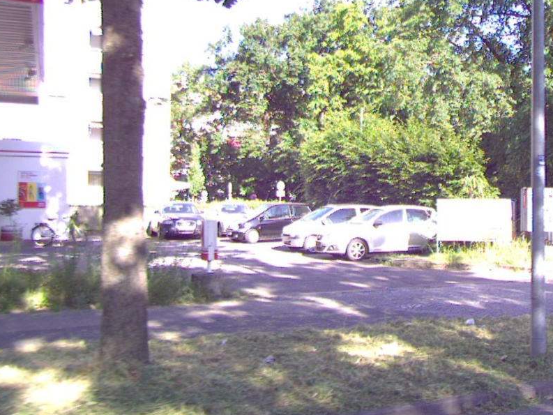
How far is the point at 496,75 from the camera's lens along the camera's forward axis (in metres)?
35.3

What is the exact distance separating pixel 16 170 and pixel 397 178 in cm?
1265

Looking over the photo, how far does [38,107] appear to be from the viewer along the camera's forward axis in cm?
4243

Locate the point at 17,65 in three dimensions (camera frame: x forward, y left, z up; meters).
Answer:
(20.04, 7.08, 3.79)

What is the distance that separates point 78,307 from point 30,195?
612 inches

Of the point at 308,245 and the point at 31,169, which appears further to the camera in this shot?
the point at 31,169

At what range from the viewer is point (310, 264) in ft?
52.1

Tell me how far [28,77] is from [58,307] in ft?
45.6

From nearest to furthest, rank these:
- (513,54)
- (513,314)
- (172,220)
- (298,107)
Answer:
(513,314), (172,220), (513,54), (298,107)

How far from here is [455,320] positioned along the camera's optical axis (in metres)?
8.51

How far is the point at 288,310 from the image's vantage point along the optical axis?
9606 mm

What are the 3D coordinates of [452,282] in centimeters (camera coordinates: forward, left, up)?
(1293, -341, -138)

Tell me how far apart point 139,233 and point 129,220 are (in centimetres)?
16

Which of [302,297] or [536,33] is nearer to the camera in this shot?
[536,33]

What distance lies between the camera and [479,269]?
49.4 feet

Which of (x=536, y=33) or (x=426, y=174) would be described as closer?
(x=536, y=33)

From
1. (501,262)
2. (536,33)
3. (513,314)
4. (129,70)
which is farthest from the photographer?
(501,262)

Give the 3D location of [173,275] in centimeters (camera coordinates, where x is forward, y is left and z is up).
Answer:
(1146, 163, -106)

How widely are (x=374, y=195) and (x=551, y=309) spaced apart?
45.7 feet

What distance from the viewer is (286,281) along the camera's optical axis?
12885mm

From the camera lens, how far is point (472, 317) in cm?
868

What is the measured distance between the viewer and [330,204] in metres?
21.3

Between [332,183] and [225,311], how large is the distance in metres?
16.4
